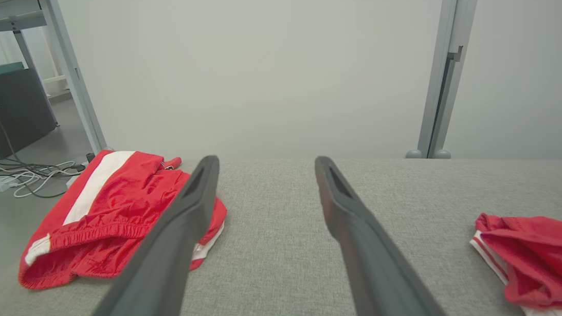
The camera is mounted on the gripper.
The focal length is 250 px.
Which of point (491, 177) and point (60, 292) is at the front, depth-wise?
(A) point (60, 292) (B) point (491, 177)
A
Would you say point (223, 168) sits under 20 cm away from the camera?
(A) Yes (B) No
B
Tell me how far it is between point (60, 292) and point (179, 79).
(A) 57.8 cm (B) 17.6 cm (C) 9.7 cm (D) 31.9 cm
A
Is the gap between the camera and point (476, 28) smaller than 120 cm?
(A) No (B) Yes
B
